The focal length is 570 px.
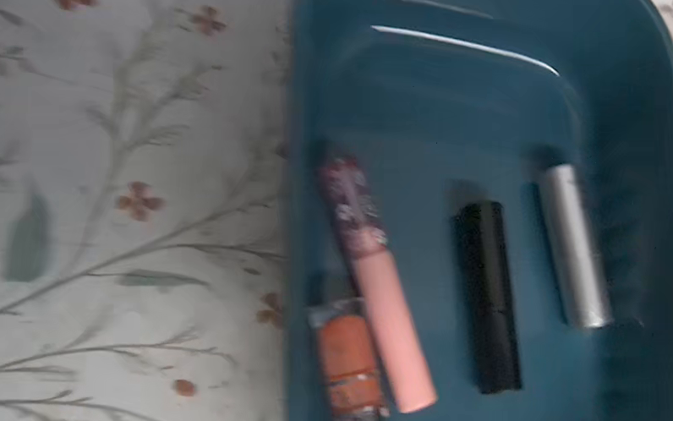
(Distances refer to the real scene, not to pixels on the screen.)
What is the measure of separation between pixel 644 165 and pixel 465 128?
0.087 meters

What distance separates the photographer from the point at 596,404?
0.252 meters

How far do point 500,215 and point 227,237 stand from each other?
11.4cm

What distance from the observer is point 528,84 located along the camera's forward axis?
0.937 feet

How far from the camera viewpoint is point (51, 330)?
0.789 feet

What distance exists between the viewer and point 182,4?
275 mm

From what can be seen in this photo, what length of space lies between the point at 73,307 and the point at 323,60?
0.133 metres

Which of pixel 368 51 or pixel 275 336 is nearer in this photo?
pixel 275 336

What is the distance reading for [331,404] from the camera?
227mm

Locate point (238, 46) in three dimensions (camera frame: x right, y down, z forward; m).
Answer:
(-0.036, -0.062, 0.275)

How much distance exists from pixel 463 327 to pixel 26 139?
0.177 metres

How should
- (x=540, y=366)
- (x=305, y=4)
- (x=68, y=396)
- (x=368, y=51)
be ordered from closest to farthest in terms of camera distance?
(x=305, y=4) → (x=68, y=396) → (x=540, y=366) → (x=368, y=51)

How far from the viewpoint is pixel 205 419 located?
23.9 centimetres

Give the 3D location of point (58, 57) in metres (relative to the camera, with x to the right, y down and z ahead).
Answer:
(-0.095, -0.050, 0.263)

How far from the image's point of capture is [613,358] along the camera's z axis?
0.818 feet

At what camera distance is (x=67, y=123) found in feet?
0.847

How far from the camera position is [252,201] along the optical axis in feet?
0.855

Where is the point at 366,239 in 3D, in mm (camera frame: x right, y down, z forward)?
(14, 12, 242)

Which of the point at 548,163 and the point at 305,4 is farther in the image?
the point at 548,163

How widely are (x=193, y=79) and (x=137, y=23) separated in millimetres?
27

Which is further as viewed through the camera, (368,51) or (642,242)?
(368,51)

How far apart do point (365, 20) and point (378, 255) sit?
102mm

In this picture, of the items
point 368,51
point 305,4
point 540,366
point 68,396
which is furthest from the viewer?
point 368,51
